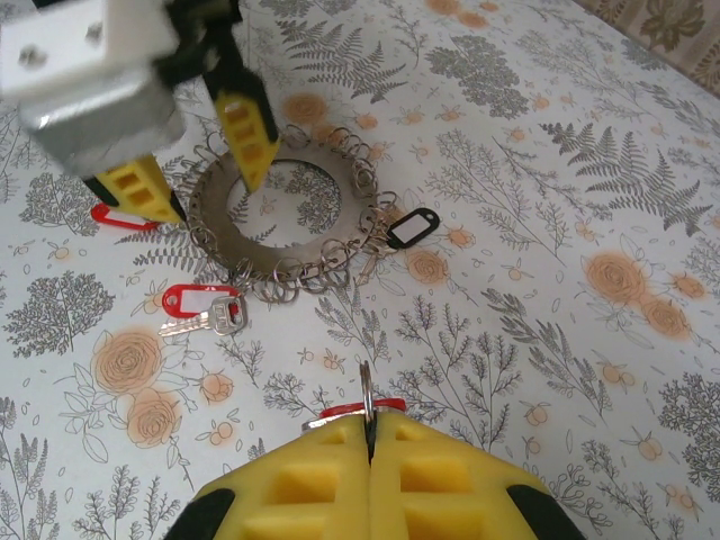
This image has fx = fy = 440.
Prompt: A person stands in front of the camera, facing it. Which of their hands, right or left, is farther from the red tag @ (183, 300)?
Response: Left.

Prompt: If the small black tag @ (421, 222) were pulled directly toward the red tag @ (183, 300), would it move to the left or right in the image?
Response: Left.

